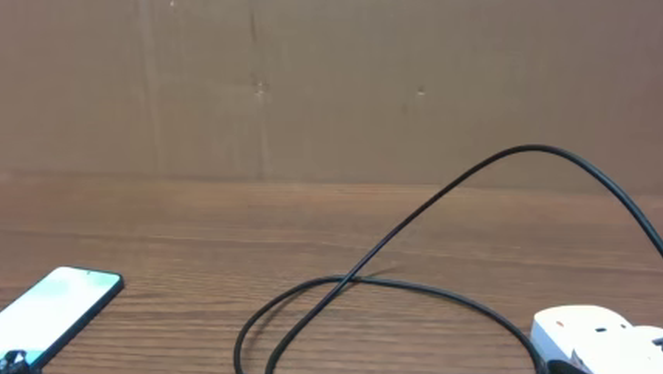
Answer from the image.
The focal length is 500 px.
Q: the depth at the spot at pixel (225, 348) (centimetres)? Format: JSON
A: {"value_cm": 36.8}
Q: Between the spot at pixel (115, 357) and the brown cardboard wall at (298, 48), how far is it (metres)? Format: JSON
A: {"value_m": 0.392}
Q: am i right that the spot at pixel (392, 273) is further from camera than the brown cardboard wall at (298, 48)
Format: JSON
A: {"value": false}
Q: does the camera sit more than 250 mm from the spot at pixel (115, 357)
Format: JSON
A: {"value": true}
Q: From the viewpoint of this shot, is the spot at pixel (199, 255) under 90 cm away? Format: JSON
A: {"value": true}
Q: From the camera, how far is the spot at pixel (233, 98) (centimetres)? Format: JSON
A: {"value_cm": 62.6}
